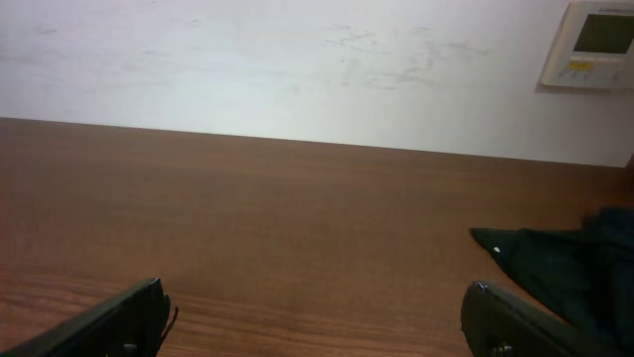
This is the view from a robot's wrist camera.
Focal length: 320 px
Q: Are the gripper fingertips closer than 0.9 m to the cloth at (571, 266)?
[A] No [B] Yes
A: B
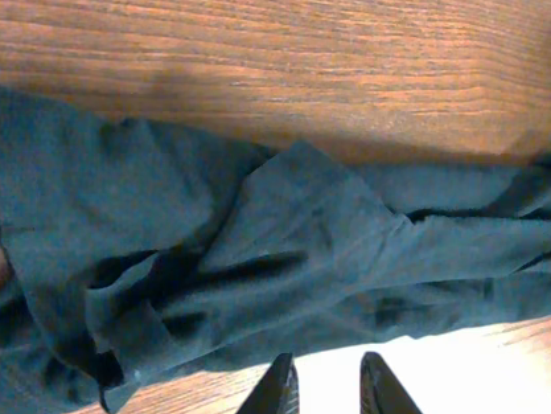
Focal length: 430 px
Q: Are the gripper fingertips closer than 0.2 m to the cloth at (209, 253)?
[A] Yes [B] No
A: A
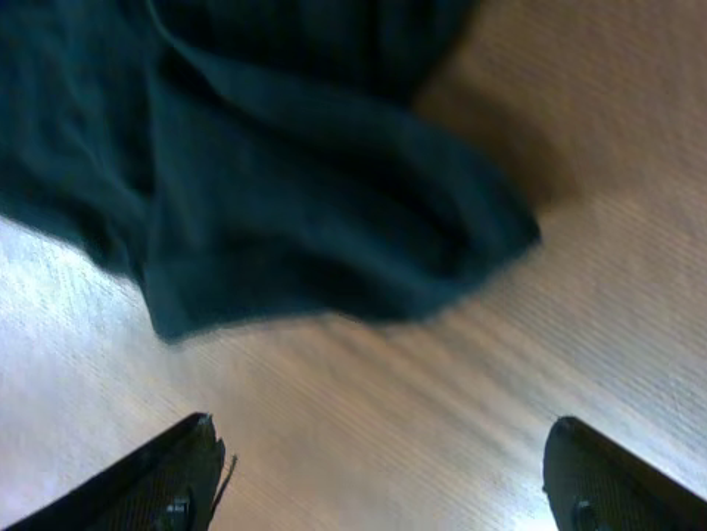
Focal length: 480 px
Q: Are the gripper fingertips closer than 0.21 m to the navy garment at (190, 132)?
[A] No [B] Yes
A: B
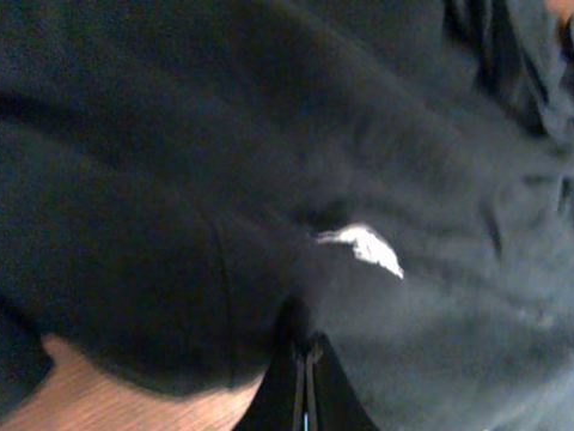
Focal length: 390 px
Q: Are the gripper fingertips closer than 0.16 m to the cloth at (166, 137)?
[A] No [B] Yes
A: B
